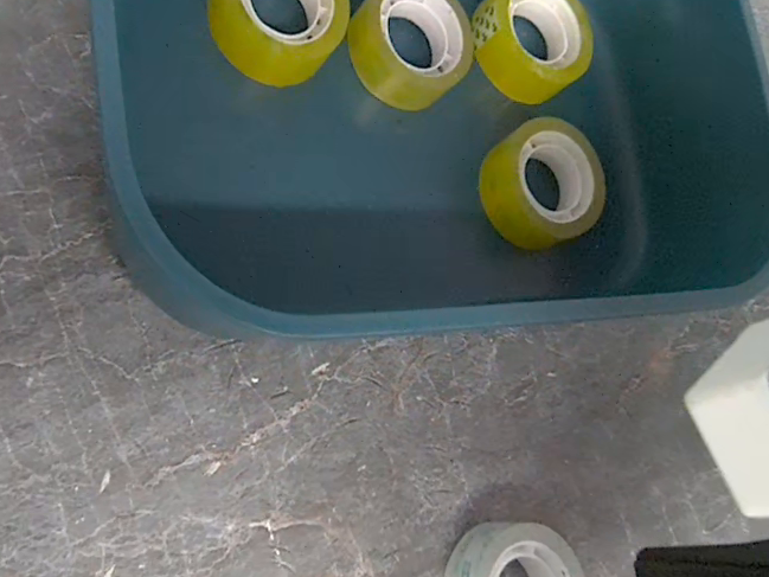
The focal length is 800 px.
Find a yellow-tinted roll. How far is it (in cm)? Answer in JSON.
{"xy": [551, 143], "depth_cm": 31.6}
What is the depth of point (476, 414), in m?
0.292
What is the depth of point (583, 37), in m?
0.334
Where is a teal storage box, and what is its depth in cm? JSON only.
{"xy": [299, 218], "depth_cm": 27.9}
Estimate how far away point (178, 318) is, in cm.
24.2
